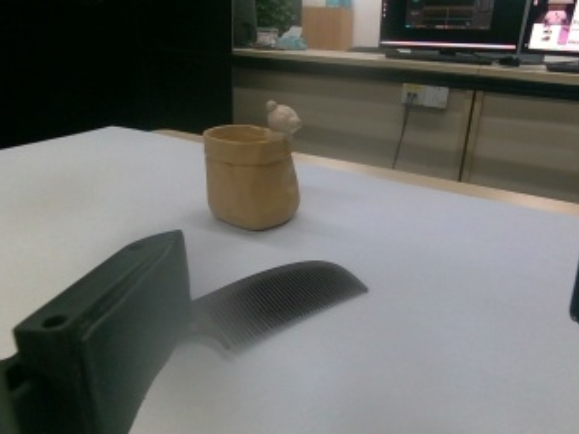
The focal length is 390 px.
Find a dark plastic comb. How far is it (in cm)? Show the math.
Location: (268, 301)
Endpoints: (200, 330), (343, 268)
Span in pixels = sqrt((343 - 200)^2 + (330 - 268)^2) = 156 px
Actual span: about 10.4 cm
Distance = focal length * actual span / span in pixels = 390 * 10.4 / 156 = 26.0 cm
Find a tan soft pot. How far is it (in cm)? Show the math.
Location: (248, 161)
Endpoints: (206, 179), (296, 173)
Span in pixels = sqrt((296 - 206)^2 + (179 - 173)^2) = 90 px
Actual span: about 7.9 cm
Distance = focal length * actual span / span in pixels = 390 * 7.9 / 90 = 34.2 cm
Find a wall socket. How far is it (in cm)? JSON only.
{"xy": [429, 96], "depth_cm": 145.3}
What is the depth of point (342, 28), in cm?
322.0
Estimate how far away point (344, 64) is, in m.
1.541
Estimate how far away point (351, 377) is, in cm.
20.2
